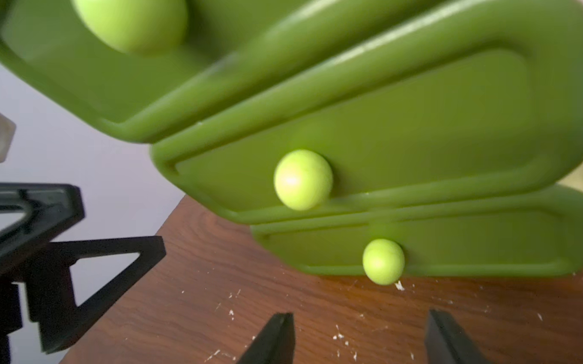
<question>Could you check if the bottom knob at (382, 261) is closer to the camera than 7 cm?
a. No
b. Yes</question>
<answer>a.</answer>
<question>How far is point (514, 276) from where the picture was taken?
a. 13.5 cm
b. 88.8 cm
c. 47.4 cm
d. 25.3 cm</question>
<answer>a.</answer>
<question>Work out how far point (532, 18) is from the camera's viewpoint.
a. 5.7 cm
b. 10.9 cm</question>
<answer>a.</answer>
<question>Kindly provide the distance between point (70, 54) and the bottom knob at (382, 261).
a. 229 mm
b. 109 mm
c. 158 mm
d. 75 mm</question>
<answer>c.</answer>
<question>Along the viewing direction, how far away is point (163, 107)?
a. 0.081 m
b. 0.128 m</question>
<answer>b.</answer>
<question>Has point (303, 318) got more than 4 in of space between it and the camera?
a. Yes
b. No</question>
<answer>a.</answer>
